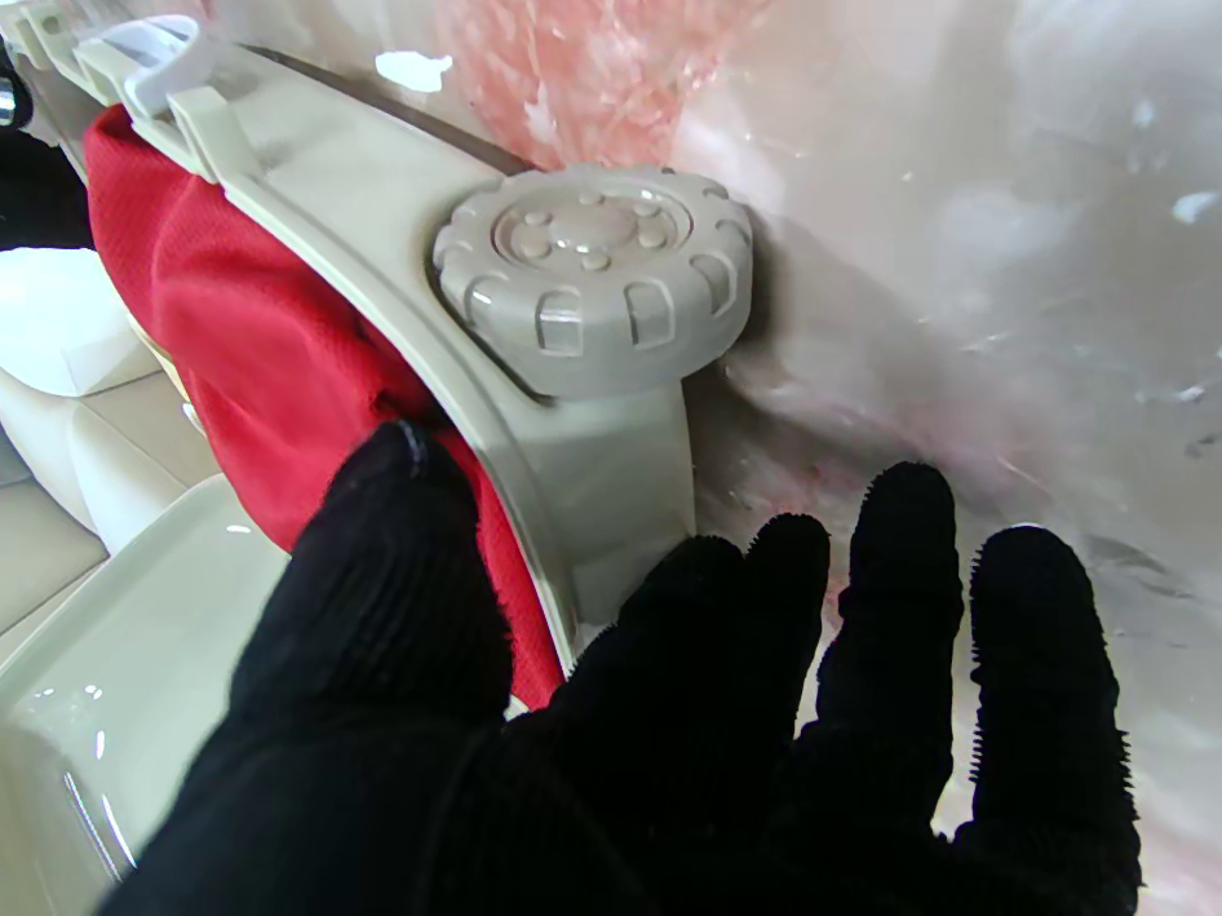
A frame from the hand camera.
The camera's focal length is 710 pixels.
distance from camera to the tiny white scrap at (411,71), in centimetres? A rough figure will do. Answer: 19cm
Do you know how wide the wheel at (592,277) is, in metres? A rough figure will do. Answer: 0.05m
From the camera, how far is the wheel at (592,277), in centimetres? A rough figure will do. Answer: 11cm
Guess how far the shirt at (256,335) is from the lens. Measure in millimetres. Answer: 158mm
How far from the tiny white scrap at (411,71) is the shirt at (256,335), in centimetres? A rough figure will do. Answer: 9cm
